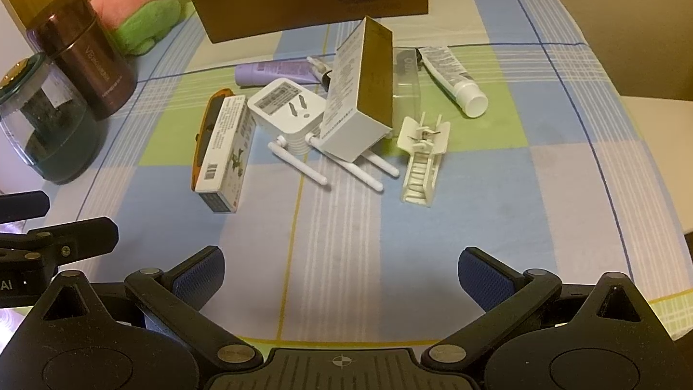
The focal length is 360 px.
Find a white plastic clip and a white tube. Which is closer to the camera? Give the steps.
White plastic clip: pixel (420, 141), depth ≈ 29.6 cm
White tube: pixel (439, 61), depth ≈ 41.0 cm
Comparison: 29.6 < 41.0
Answer: white plastic clip
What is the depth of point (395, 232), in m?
0.298
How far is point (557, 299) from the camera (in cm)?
7.6
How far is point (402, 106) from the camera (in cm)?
32.6
